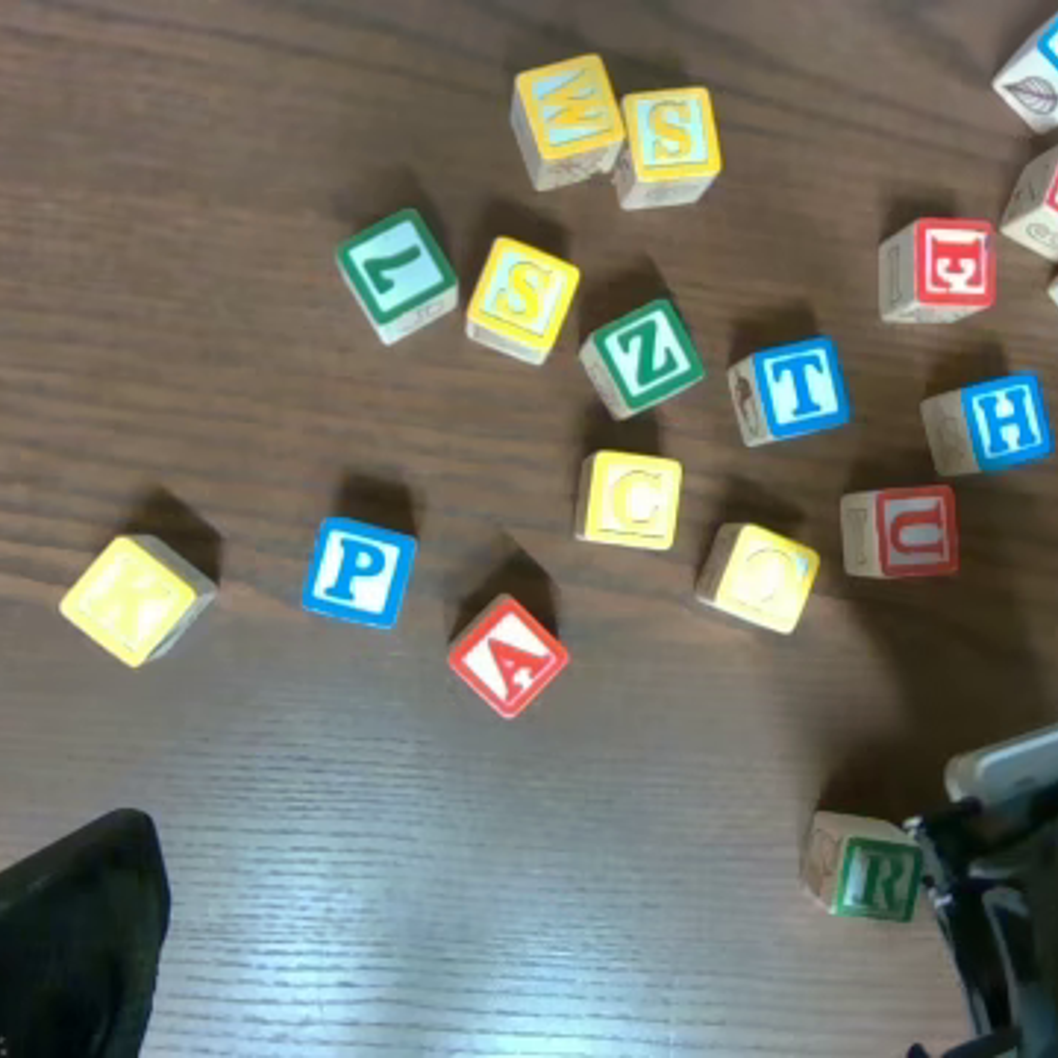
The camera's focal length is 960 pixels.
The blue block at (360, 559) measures 3.1 centimetres across.
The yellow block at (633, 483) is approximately 3.2 centimetres in width.
